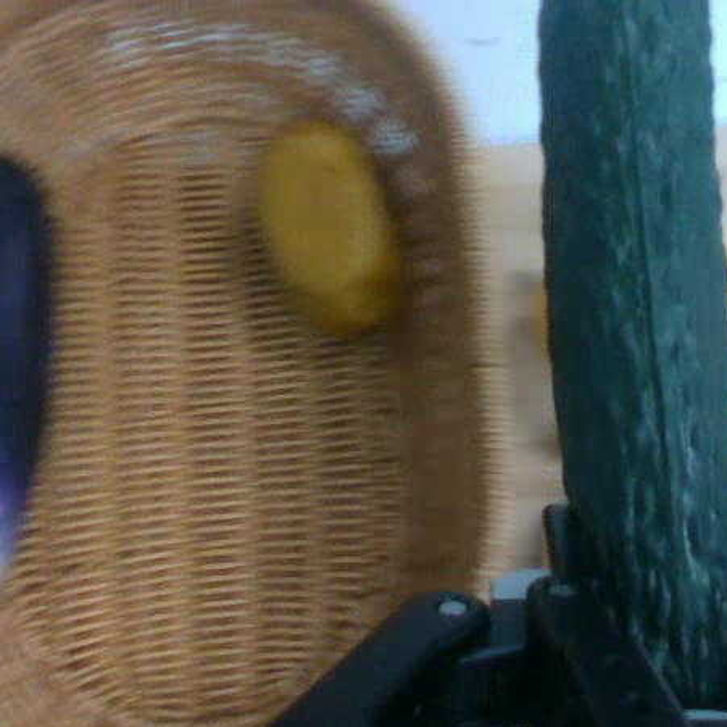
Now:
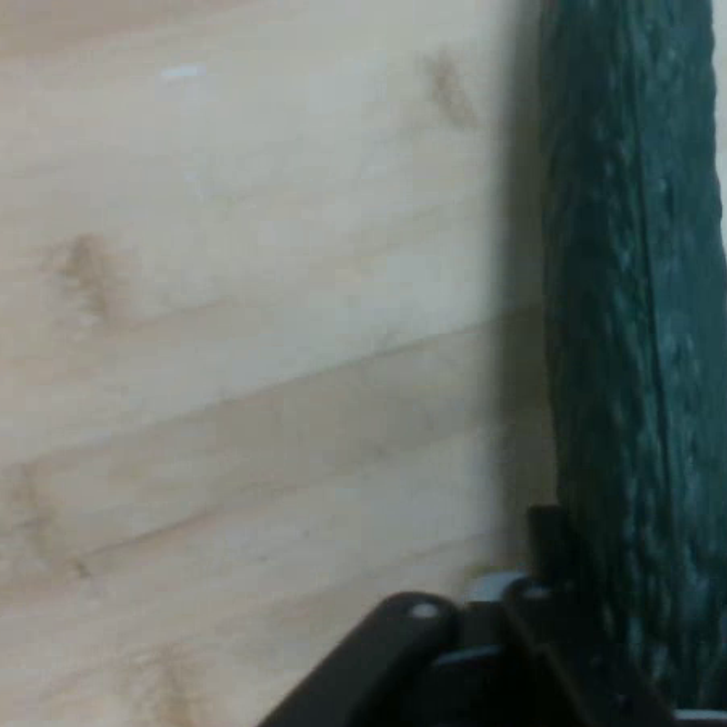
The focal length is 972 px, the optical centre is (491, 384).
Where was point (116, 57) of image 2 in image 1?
out of view
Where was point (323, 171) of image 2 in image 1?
out of view
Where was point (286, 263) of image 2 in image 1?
out of view
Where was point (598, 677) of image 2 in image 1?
on the gripper
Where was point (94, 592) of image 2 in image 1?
out of view
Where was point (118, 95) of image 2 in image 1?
out of view
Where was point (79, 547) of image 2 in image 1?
out of view
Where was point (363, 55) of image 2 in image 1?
out of view
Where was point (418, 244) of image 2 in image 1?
out of view
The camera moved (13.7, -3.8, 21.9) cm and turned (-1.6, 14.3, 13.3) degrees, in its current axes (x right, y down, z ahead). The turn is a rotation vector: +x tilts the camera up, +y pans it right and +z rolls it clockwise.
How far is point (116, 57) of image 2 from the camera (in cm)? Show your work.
Match in image 1: out of view, so can't triangulate
Depth ≈ 23.8 cm
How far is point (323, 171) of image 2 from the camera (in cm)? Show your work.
Match in image 1: out of view, so can't triangulate
Depth ≈ 23.9 cm
